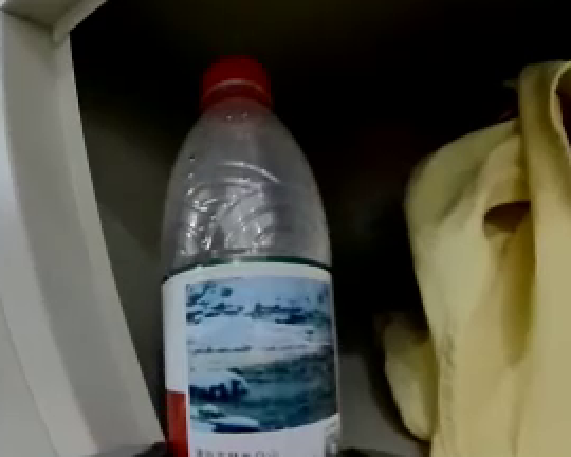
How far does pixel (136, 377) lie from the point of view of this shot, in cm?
The depth is 9.8 centimetres.
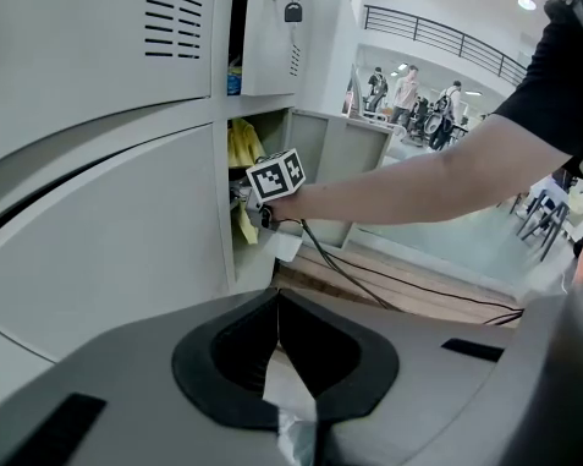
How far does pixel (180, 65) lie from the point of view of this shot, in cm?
The depth is 10.8 centimetres.
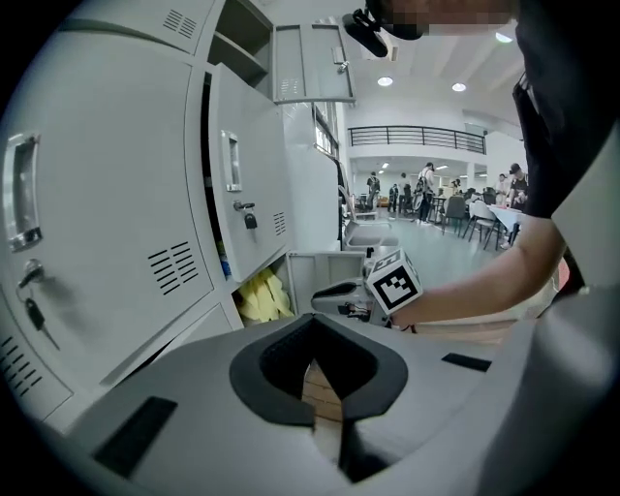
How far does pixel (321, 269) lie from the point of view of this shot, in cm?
The depth is 48.3 centimetres.
